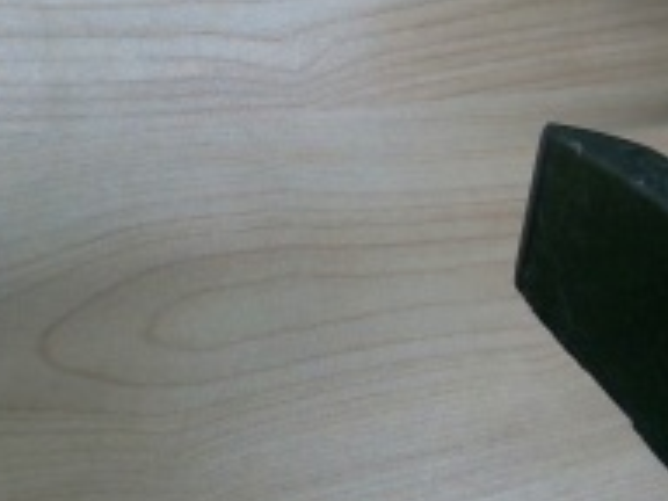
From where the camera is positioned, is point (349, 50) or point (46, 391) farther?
point (349, 50)

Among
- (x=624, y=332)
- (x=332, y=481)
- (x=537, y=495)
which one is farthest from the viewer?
(x=537, y=495)

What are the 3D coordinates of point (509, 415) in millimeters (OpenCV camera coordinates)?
(38, 37, 184)

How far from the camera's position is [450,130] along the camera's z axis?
195 millimetres

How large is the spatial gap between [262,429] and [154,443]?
0.89 inches

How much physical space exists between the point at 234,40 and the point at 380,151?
4.4 cm

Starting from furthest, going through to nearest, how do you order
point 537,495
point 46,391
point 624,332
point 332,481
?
point 537,495
point 332,481
point 46,391
point 624,332

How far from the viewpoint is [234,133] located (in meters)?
0.17

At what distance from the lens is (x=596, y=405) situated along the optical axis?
196 millimetres

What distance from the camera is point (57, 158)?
0.15 meters

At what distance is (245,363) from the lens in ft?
0.52

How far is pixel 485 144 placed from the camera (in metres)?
0.20

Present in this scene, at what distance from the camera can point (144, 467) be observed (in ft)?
0.47

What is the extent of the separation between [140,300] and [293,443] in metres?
0.04

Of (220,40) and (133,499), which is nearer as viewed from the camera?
(133,499)

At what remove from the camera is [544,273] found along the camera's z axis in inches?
4.31

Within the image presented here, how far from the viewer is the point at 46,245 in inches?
5.66

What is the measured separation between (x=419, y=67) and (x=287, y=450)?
0.10 metres

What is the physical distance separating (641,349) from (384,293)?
8.6 centimetres

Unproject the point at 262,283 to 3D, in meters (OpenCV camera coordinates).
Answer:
(-0.016, 0.007, 0.163)

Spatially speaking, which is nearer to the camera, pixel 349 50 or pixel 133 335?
pixel 133 335

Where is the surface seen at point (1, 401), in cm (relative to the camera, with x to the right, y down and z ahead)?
(-6.1, 2.8, 13.4)

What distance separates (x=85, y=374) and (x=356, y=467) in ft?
0.20
